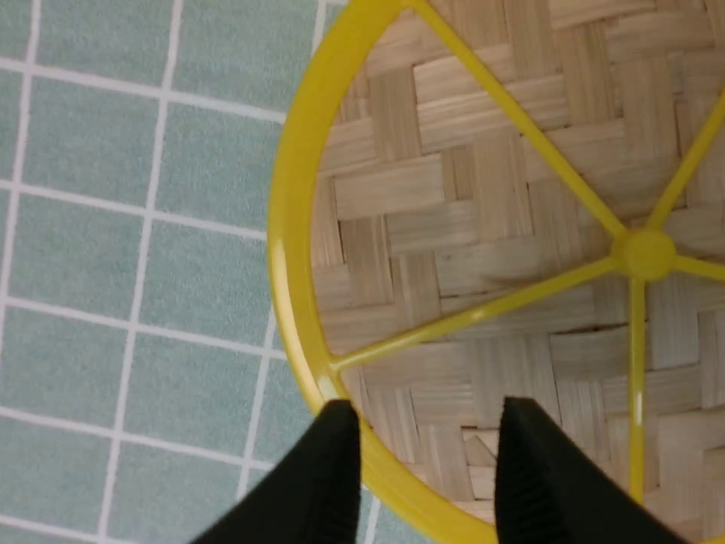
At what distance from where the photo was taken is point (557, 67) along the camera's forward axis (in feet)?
0.594

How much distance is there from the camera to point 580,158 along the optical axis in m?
0.181

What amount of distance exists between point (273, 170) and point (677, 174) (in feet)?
0.368

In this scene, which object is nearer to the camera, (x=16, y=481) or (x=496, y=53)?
(x=496, y=53)

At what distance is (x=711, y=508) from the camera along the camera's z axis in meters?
0.191

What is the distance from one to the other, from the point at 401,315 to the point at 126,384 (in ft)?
0.326

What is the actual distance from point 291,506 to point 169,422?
0.529 feet

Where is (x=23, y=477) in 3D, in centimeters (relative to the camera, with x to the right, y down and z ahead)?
(-11.3, 6.9, 23.8)

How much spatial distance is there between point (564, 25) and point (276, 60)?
0.089 m

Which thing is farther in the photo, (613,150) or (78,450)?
(78,450)

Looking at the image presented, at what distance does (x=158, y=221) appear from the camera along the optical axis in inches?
8.90

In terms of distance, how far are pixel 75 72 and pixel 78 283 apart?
0.067m

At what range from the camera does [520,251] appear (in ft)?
0.609

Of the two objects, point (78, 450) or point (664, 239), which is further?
point (78, 450)

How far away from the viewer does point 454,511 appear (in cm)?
20.1

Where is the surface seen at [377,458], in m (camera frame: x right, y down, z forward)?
(0.004, 0.055, 0.201)

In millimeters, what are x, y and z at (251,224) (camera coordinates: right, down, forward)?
(-36, -15, 223)

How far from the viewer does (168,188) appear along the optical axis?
0.225 metres

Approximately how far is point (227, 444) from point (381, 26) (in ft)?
0.462

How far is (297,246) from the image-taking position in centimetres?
19.8

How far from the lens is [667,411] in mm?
186
